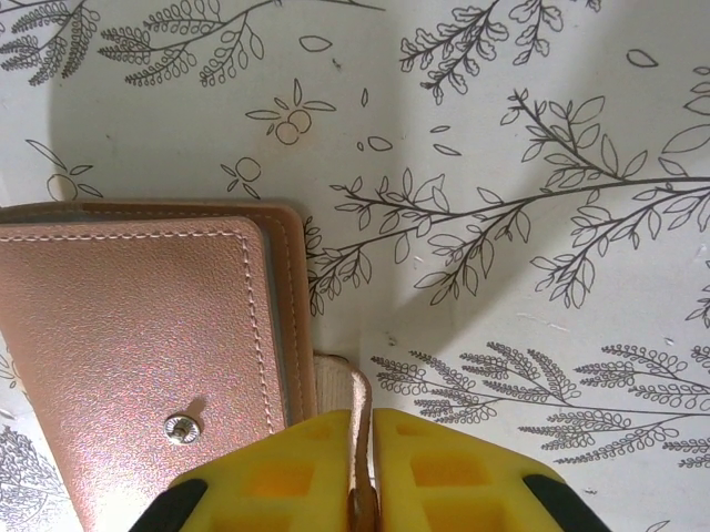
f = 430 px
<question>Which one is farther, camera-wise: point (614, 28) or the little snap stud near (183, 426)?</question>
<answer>the little snap stud near (183, 426)</answer>
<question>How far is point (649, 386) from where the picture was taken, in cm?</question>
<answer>10.0 cm</answer>
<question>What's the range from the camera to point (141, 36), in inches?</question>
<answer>3.7 in</answer>
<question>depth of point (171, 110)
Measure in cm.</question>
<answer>9.8 cm</answer>
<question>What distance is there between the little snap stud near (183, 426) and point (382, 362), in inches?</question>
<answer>2.0 in</answer>
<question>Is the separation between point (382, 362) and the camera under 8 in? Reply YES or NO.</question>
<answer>YES</answer>
